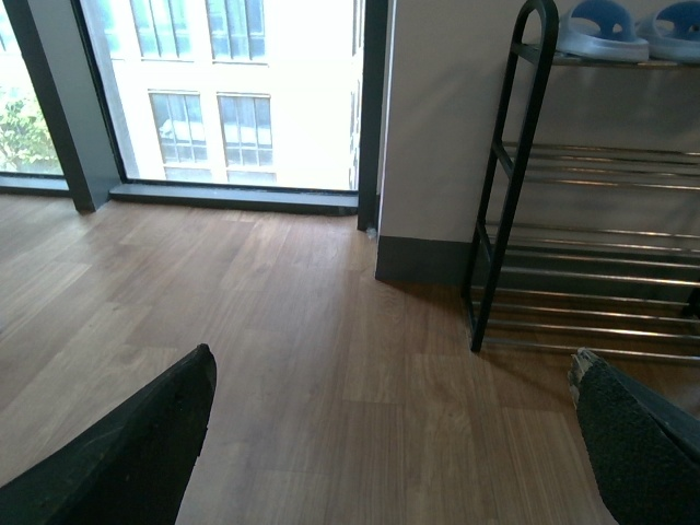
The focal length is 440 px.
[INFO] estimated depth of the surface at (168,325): 868 mm
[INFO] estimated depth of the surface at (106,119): 1348 mm
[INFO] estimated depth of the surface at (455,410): 694 mm
